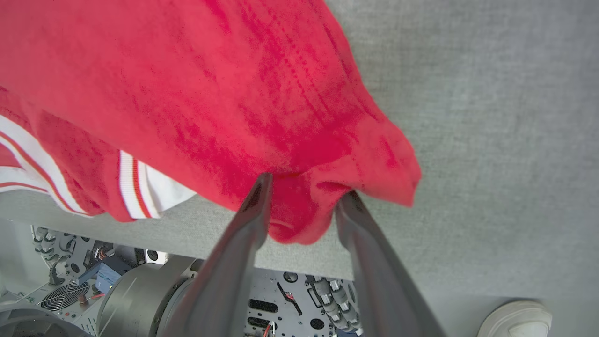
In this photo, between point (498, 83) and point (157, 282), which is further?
point (157, 282)

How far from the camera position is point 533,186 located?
0.351 ft

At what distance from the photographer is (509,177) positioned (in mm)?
107

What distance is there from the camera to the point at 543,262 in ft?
0.397

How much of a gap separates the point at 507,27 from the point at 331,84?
0.074m

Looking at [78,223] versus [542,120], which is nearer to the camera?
[542,120]

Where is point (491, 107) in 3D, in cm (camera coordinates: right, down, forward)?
(8.6, -2.6, 9.8)

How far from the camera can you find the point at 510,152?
0.339ft

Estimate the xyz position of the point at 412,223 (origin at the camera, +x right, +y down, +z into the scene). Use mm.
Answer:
(63, 31, 125)

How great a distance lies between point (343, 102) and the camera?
112 mm

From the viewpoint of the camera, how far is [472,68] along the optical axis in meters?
0.095

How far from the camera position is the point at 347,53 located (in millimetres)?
101

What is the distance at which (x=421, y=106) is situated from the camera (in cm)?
10.3

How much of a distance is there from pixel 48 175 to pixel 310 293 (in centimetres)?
37.7

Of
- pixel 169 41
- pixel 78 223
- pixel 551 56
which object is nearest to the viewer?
pixel 551 56

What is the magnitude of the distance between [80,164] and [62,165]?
14mm

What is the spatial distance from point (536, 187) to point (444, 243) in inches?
2.03

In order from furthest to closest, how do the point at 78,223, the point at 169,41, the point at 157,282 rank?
1. the point at 157,282
2. the point at 78,223
3. the point at 169,41

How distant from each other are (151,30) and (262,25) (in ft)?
0.186

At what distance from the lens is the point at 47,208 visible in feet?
0.607

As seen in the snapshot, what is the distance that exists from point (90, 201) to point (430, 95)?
0.207 m

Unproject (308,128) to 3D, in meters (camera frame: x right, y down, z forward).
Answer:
(0.005, -0.020, 0.117)

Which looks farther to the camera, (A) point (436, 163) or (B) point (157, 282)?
(B) point (157, 282)
